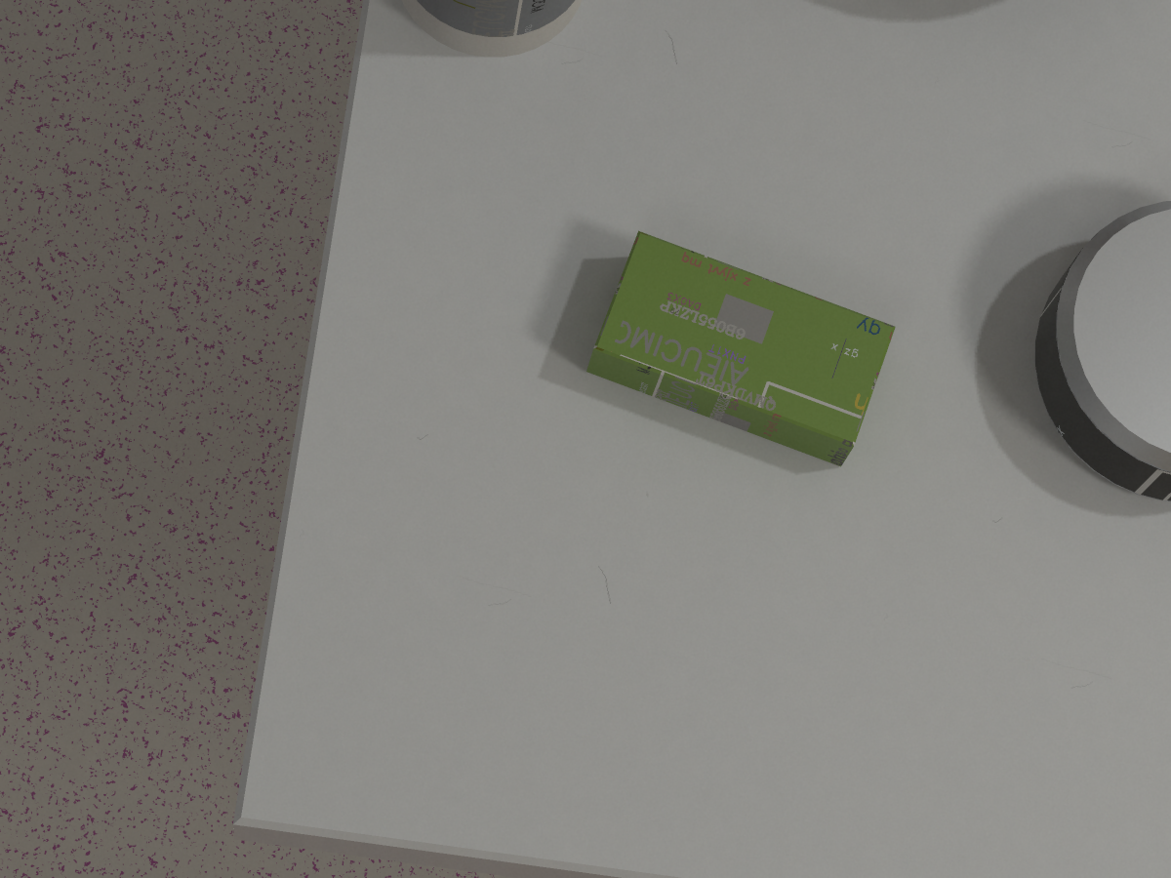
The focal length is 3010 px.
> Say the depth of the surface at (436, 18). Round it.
35 inches
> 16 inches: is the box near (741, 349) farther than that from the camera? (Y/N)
Y
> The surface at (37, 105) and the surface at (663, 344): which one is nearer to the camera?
the surface at (663, 344)
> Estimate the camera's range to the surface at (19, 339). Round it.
72 inches
